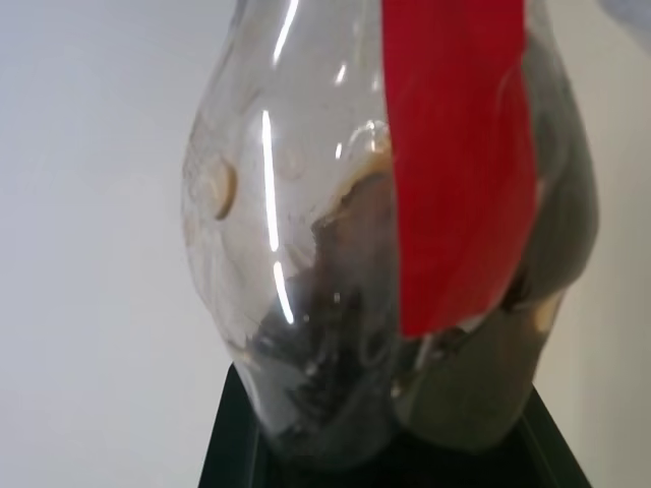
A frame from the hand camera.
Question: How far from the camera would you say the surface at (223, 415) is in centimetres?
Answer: about 6.4 centimetres

